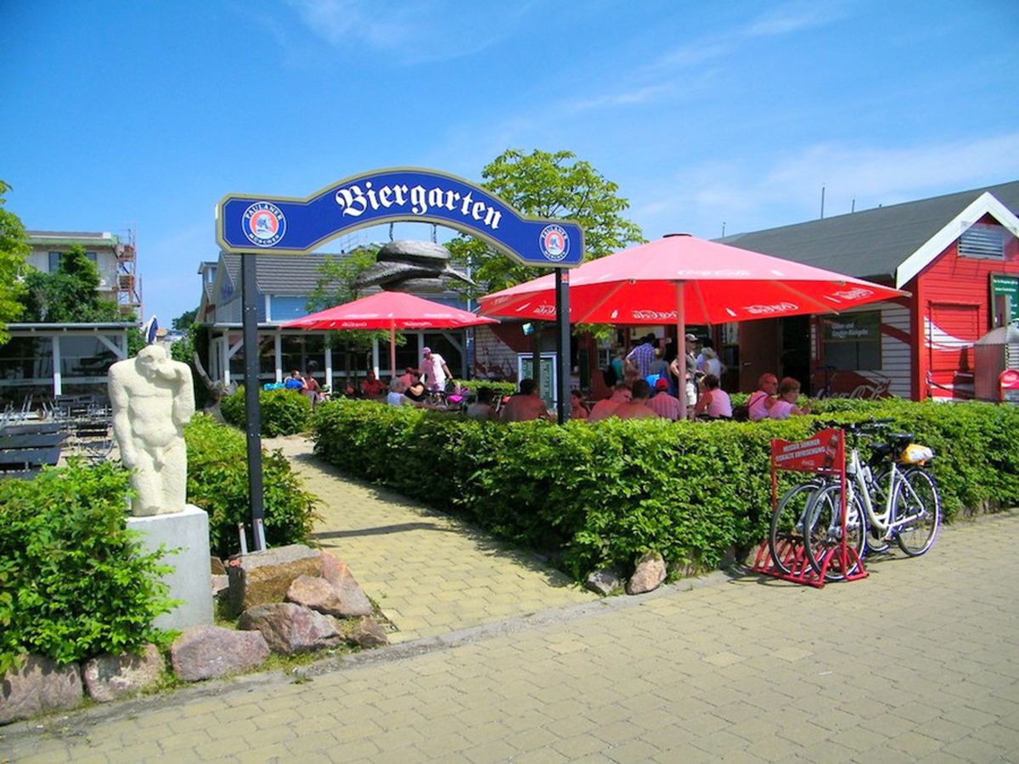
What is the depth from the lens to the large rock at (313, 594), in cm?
485.5
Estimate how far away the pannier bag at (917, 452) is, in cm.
668.4
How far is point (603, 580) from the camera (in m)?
5.801
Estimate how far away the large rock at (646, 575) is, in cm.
578.9
